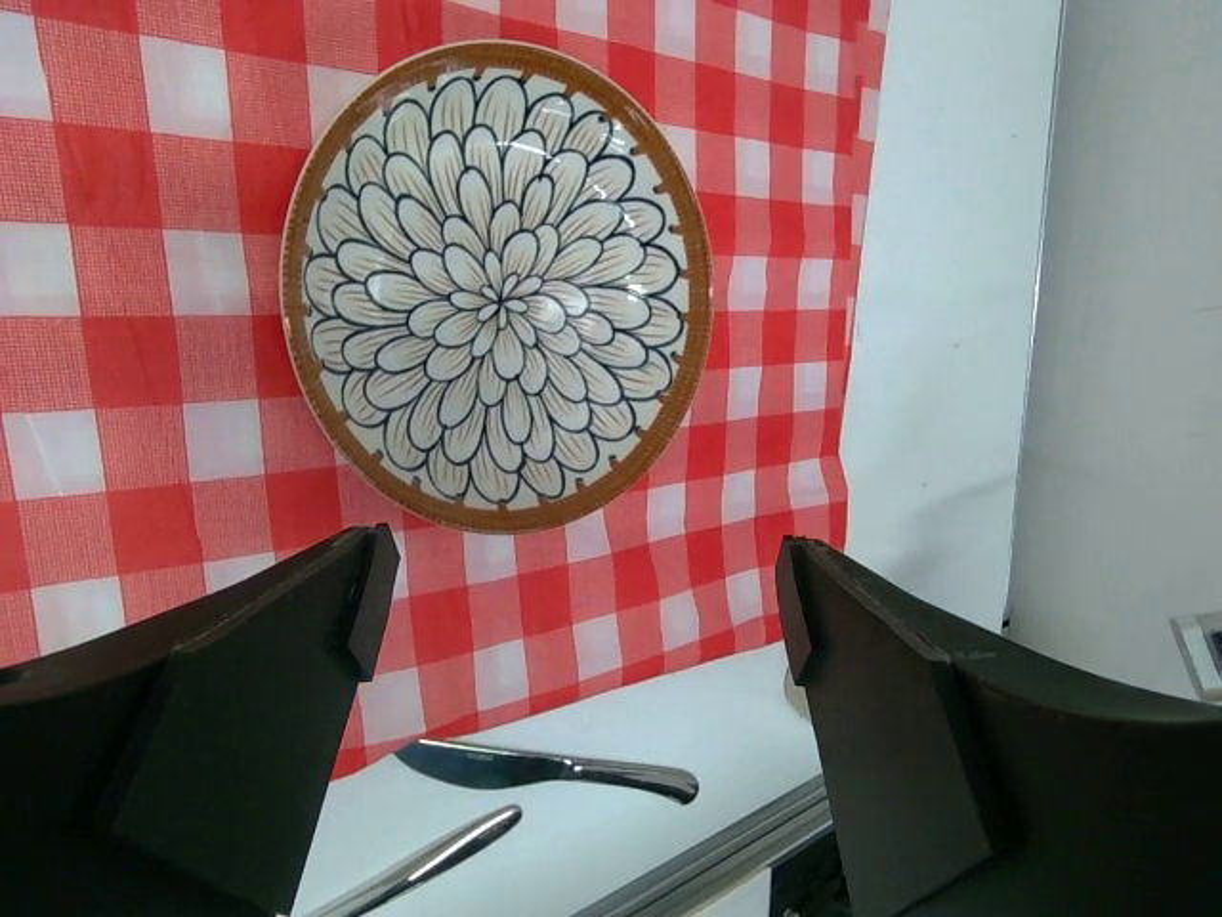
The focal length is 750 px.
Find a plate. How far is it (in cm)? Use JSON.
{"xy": [499, 304], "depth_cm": 34.4}
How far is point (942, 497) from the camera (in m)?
0.60
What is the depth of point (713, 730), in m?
0.50
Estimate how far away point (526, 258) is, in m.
0.35
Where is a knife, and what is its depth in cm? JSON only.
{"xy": [468, 765], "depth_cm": 38.9}
